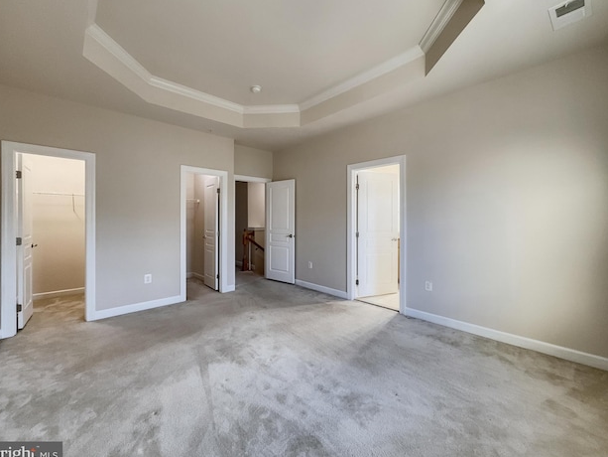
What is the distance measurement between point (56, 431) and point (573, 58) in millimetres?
4805

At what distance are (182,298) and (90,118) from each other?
107 inches

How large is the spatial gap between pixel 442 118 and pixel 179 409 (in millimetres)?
3852

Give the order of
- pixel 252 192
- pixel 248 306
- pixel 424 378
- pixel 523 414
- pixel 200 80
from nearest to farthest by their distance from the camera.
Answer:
pixel 523 414
pixel 424 378
pixel 200 80
pixel 248 306
pixel 252 192

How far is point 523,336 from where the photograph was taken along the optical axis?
2719mm

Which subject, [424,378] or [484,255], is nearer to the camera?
[424,378]

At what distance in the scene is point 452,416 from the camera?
1756 mm

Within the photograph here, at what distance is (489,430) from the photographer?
5.37 feet

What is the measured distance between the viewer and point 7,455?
1.44 m

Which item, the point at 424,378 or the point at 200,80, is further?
the point at 200,80

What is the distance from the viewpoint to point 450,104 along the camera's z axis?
10.4 ft

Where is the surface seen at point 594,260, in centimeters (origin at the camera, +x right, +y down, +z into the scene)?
(254, 28, 236)

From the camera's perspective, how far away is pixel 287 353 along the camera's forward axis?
8.48 ft

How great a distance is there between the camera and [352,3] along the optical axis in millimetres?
2134

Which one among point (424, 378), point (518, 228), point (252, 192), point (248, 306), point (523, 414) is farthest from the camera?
point (252, 192)

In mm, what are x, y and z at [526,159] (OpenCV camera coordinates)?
(2203, -682, 2675)

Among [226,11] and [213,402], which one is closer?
[213,402]

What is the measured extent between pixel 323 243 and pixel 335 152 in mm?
1587

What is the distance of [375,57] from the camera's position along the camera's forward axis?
287cm

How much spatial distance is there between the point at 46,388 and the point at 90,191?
2313 millimetres

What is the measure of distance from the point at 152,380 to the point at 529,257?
361 centimetres

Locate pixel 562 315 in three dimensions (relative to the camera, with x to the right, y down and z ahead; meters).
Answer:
(2.41, 0.81, 2.51)

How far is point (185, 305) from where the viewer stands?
13.2 feet
